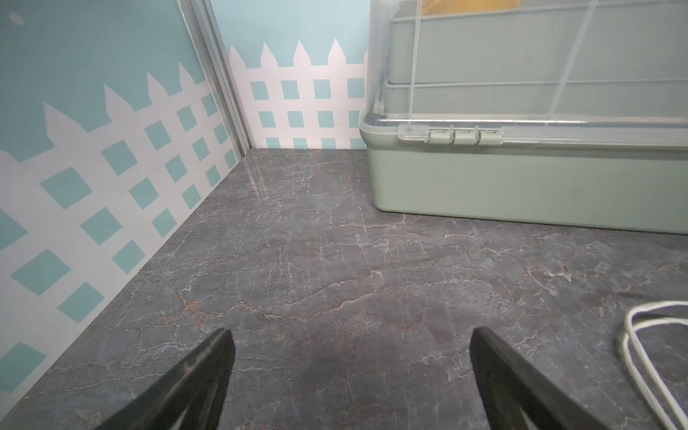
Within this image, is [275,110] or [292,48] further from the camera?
[275,110]

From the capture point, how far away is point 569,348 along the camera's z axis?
0.179 m

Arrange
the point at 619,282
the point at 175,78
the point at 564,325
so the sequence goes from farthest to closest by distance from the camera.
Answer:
the point at 175,78
the point at 619,282
the point at 564,325

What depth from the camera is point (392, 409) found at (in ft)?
0.530

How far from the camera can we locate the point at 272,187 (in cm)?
36.9

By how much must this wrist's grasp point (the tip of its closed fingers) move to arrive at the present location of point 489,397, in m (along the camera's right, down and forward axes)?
(0.051, 0.013, -0.010)

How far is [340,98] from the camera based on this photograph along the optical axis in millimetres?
421

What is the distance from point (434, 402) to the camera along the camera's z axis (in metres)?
0.162

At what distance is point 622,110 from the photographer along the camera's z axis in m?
0.178

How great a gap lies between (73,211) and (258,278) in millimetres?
205

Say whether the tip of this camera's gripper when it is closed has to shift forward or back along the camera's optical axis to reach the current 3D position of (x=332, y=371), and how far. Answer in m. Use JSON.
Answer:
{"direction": "forward", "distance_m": 0.086}

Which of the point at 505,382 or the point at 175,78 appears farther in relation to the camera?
the point at 175,78

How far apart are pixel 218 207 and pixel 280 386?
25.0 centimetres

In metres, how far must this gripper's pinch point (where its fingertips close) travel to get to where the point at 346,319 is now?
0.120

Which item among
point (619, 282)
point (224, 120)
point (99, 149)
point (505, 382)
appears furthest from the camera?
point (224, 120)

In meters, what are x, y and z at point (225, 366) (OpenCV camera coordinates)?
(-0.042, 0.051, 0.083)

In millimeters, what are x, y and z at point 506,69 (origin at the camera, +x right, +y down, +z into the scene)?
(118, -97, 178)

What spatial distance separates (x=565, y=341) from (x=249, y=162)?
1.510 feet

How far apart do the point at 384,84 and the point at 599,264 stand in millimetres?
256

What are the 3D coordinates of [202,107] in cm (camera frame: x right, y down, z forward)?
(-24.5, -16.0, 40.4)

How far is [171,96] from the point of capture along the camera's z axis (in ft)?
1.155

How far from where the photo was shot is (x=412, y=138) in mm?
206

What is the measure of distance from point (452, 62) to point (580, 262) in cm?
21.5

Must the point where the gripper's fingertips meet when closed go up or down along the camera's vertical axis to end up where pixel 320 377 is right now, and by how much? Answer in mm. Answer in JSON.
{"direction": "down", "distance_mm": 67}

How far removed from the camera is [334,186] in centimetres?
35.5

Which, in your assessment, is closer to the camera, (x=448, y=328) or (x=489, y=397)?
(x=489, y=397)

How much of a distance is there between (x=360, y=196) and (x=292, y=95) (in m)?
0.232
